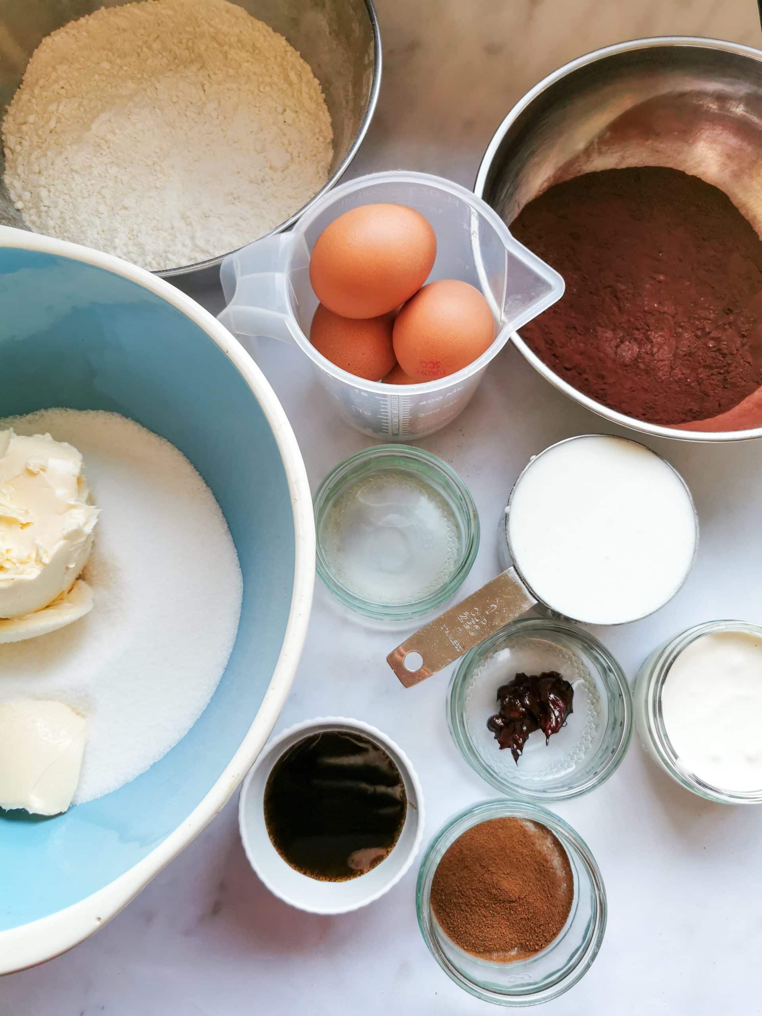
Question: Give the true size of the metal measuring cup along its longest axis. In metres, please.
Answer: 0.148 m or so.

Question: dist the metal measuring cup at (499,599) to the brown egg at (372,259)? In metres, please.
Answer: roughly 0.151 m

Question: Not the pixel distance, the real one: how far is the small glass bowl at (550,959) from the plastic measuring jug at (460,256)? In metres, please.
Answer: Best guess: 0.312 m.

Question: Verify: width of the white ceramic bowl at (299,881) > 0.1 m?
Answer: no

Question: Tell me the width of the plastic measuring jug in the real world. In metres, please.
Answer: Around 0.143 m, I'd say.

